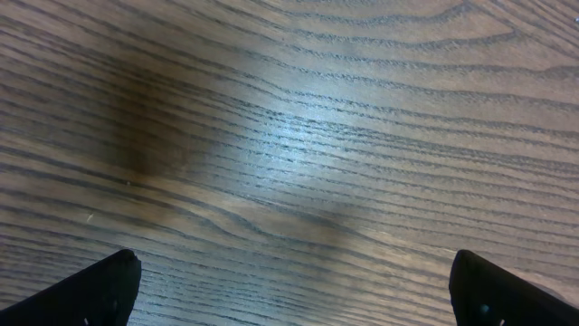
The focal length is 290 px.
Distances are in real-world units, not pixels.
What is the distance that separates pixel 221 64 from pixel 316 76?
4.2 centimetres

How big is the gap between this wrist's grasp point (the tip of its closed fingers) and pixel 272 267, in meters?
0.05

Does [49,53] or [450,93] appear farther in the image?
[450,93]

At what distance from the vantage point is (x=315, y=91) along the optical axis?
0.13 meters

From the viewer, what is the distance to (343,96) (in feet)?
0.45

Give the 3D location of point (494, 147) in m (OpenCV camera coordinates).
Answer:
(0.110, -0.009, 0.157)

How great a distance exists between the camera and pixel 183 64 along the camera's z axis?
0.394ft

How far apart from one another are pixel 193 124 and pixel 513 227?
182 millimetres

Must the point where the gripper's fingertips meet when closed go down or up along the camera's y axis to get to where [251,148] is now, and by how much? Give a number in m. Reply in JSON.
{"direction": "up", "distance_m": 0.041}

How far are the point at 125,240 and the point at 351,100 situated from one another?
0.12 m

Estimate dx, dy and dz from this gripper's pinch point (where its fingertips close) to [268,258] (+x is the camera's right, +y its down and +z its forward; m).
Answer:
(-0.010, 0.010, 0.042)

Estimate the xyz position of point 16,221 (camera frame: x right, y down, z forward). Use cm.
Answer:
(-10.8, 2.2, 11.4)

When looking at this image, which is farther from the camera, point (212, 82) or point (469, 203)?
point (469, 203)

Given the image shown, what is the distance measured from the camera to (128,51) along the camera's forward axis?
116mm

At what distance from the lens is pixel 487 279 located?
0.247 ft

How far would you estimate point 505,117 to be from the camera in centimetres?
15.6

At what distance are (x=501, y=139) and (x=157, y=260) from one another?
0.18m

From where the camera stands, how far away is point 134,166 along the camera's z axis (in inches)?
4.75

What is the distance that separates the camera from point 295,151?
13.4cm

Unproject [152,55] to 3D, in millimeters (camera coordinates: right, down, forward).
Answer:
(-56, -44, 117)

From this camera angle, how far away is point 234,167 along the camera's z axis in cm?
12.9

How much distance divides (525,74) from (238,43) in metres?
0.15

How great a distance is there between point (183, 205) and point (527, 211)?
0.615 ft

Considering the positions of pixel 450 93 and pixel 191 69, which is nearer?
pixel 191 69

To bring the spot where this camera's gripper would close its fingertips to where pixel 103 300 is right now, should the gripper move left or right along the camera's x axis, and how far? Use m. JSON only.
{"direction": "left", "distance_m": 0.049}
